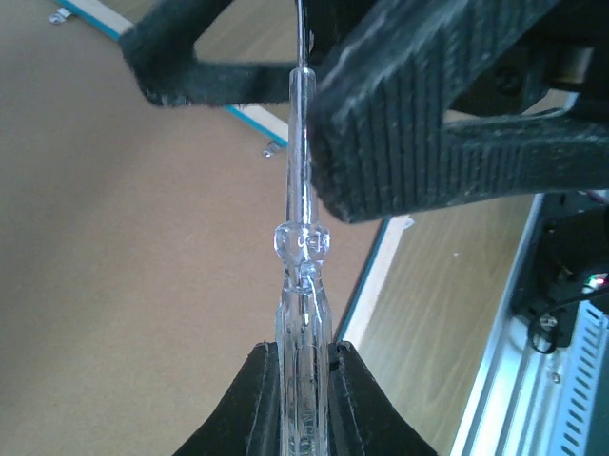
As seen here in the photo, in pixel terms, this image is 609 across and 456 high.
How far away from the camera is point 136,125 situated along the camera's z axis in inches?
10.67

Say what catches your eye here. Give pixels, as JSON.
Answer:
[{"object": "clear-handled screwdriver", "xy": [303, 286]}]

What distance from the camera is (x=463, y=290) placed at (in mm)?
338

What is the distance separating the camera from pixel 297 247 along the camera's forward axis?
88 mm

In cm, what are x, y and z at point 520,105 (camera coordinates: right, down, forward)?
(5.6, -3.2, 9.5)

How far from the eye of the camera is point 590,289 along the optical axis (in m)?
0.381

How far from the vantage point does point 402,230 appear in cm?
31.5

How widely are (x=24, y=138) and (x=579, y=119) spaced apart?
0.292m

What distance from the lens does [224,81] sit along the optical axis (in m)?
0.092

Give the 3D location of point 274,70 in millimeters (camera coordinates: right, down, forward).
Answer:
(-8, -44, 102)

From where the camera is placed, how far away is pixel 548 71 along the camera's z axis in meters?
0.089

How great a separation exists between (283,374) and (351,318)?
0.207 metres

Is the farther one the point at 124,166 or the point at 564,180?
the point at 124,166

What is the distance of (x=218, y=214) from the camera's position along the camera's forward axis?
0.271 m

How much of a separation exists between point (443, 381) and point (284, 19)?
0.357 meters

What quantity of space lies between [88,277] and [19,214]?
0.188 feet

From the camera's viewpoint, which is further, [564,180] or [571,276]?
[571,276]
